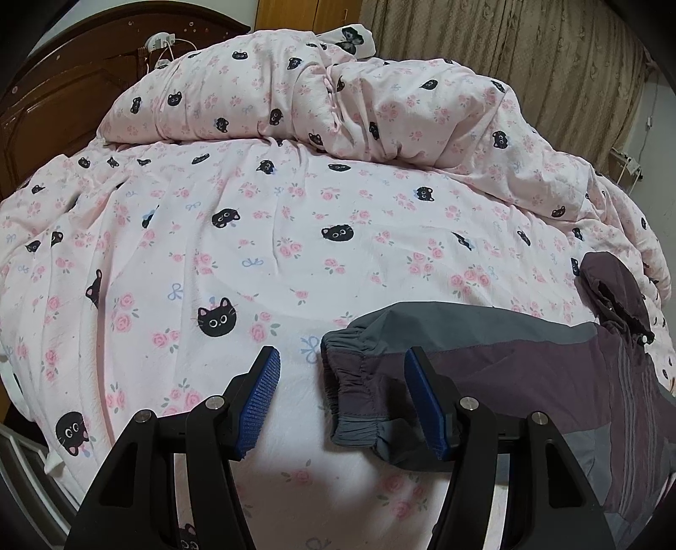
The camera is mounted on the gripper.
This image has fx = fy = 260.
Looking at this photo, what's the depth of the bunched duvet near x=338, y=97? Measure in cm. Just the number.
34.3
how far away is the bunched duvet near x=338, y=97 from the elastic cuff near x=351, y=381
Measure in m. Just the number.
0.417
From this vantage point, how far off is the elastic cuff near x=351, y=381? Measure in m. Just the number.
0.121
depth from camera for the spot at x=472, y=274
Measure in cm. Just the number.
23.4
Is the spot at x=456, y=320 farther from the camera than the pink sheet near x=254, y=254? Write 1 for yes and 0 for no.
0
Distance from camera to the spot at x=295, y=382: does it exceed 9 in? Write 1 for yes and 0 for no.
0
